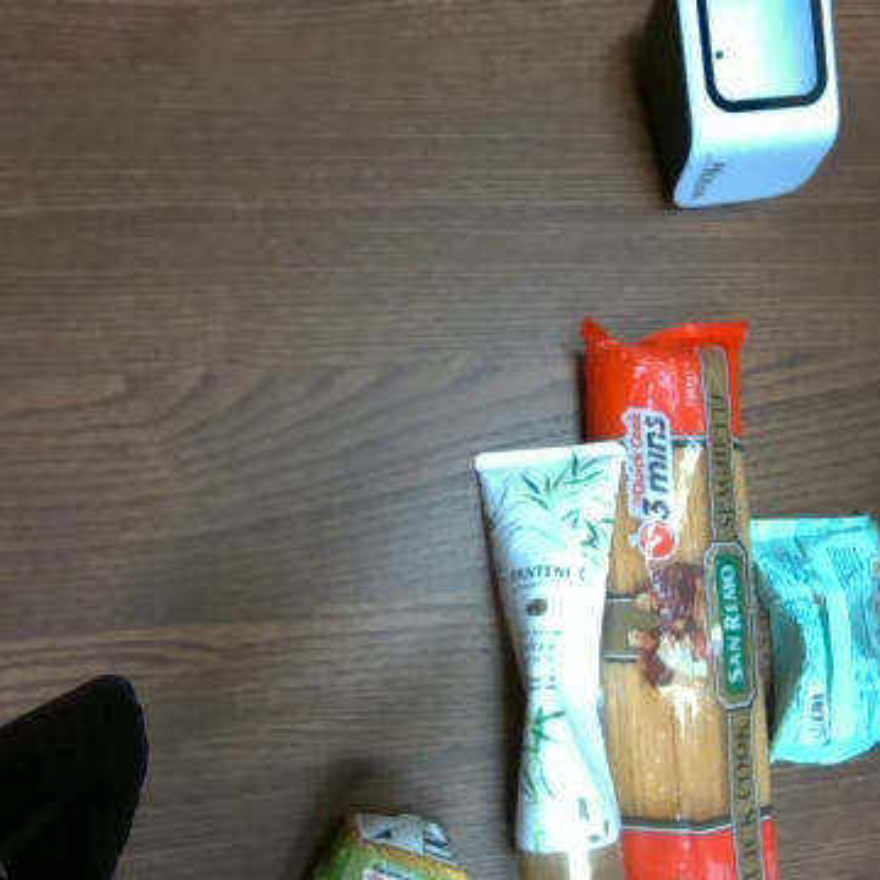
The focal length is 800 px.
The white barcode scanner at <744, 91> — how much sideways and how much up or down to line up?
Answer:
right: 0.103m, up: 0.055m
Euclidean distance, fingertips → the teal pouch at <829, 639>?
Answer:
0.345m
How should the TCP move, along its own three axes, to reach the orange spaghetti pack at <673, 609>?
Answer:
right: 0.061m, down: 0.170m, forward: 0.239m
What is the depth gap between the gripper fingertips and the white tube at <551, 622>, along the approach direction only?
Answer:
0.214m
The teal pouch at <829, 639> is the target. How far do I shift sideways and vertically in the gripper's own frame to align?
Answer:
right: 0.143m, down: 0.195m
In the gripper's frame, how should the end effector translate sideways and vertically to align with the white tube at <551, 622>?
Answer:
right: 0.002m, down: 0.158m
